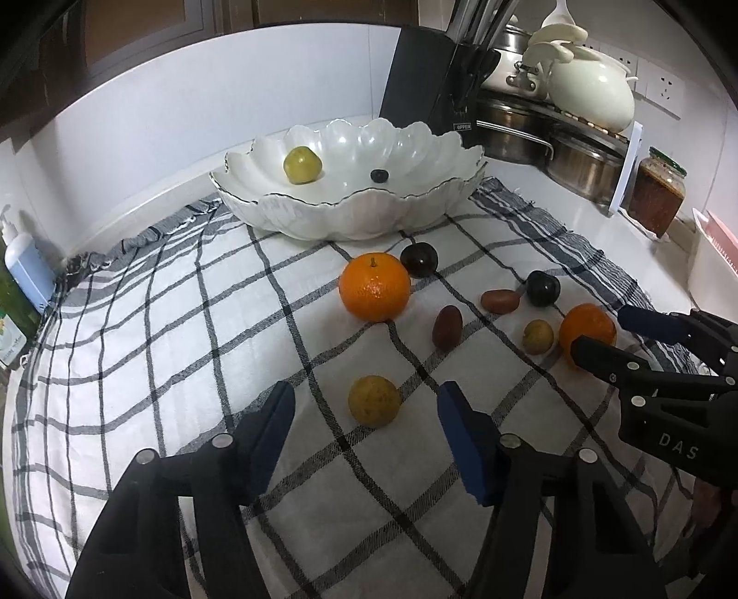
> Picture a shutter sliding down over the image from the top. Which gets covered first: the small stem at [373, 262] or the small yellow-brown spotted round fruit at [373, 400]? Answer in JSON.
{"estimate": "the small stem"}
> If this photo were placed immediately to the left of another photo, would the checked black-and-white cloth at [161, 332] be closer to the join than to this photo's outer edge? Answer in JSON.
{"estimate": "no"}
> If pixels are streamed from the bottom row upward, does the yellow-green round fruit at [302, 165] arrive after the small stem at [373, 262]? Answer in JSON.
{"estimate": "yes"}
